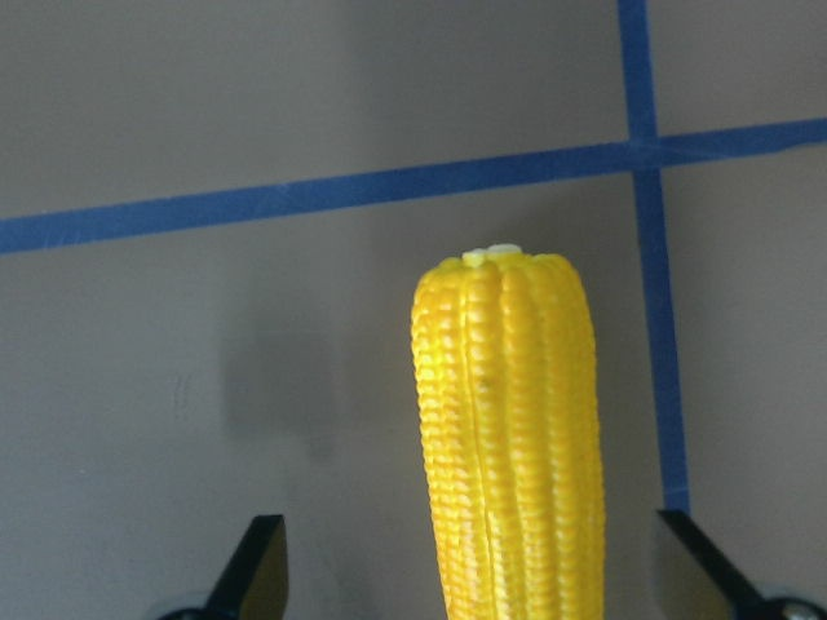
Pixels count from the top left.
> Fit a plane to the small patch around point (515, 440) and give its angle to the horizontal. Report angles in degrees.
19
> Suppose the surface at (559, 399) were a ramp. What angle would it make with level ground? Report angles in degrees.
13
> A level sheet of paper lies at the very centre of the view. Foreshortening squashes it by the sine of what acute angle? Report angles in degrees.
80
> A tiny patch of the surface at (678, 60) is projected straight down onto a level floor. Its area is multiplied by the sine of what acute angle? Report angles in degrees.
90
